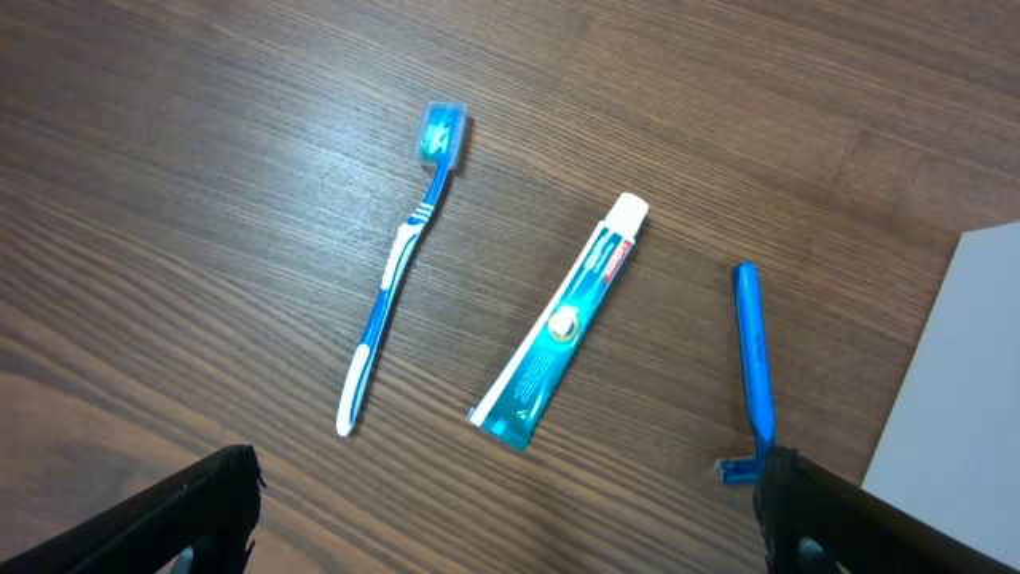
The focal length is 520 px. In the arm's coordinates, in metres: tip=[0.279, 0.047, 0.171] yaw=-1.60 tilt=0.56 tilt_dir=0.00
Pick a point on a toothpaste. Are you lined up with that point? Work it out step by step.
Toothpaste: at (507, 412)
Spot straight below the gripper: (514, 388)
Gap right in the image ≈ -0.004 m
Gap up in the image ≈ -0.012 m
Image right, in the arm's axes = (cos(yaw), sin(yaw)) = (cos(-1.60), sin(-1.60)) = (-0.029, -1.000)
Image up, in the arm's axes = (-sin(yaw), cos(yaw)) = (1.000, -0.029)
Move = gap right × image right + gap up × image up = -0.004 × (-0.029, -1.000) + (-0.012) × (1.000, -0.029) = (-0.012, 0.004) m
Target = tip + move = (0.279, 0.047) + (-0.012, 0.004) = (0.267, 0.051) m
Length of the move = √((-0.012)² + 0.004²) = 0.013 m
Lined up (within 0.02 m)? 0.013 < 0.02, so yes
